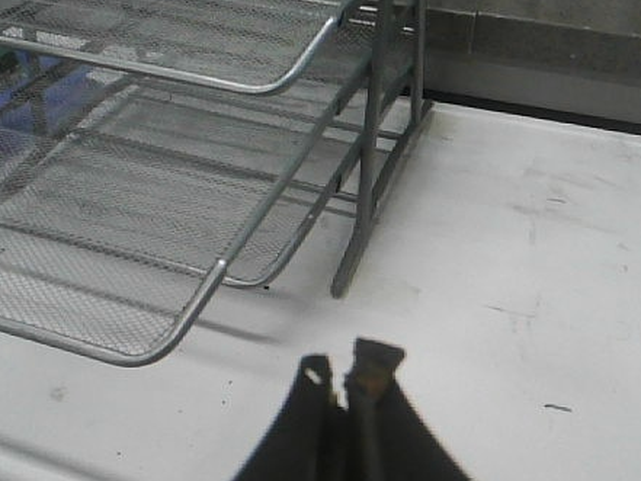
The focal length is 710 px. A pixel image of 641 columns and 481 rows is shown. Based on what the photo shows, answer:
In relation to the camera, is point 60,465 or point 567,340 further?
point 567,340

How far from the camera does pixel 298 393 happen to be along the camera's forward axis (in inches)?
3.83

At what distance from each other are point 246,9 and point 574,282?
294mm

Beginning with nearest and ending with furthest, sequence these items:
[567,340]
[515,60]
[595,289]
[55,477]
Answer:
[55,477] < [567,340] < [595,289] < [515,60]

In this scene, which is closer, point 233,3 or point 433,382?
point 433,382

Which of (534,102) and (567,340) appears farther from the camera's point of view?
(534,102)

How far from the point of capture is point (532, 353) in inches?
17.72

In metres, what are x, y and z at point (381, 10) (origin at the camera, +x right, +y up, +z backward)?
(0.039, 0.146, -0.450)

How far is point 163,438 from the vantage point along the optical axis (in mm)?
398

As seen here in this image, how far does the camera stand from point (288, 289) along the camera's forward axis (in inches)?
19.31

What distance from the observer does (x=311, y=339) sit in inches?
17.98

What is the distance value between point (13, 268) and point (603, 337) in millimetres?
397

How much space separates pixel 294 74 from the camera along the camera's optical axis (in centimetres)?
38.1

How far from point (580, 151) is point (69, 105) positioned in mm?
447

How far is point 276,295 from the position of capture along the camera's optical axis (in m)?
0.486

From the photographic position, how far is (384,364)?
0.358 ft

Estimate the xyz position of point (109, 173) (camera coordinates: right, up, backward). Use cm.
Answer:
(-17.2, 5.5, -58.6)

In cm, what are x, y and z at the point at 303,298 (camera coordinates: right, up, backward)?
(-1.2, -3.9, -48.5)

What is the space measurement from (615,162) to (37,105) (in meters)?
0.487

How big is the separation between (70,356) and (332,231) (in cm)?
20.3

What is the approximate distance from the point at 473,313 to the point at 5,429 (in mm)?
288

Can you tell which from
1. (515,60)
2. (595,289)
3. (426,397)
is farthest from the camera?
(515,60)

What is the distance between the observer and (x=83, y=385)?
1.390ft
